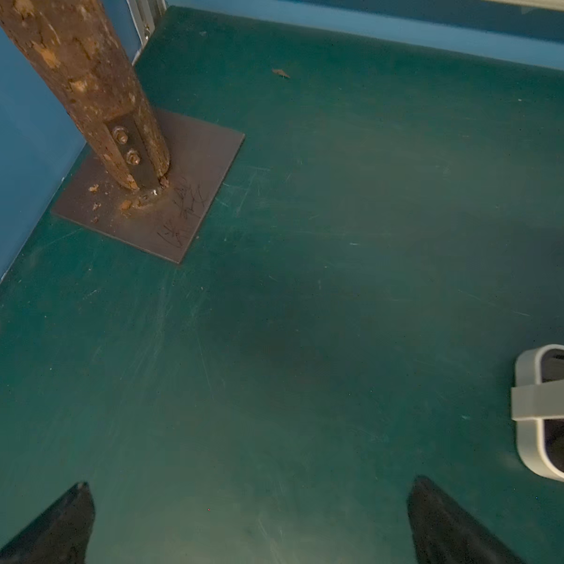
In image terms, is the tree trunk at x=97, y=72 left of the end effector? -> Yes.
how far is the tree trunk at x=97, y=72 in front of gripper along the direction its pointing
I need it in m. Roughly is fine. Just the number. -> 0.17
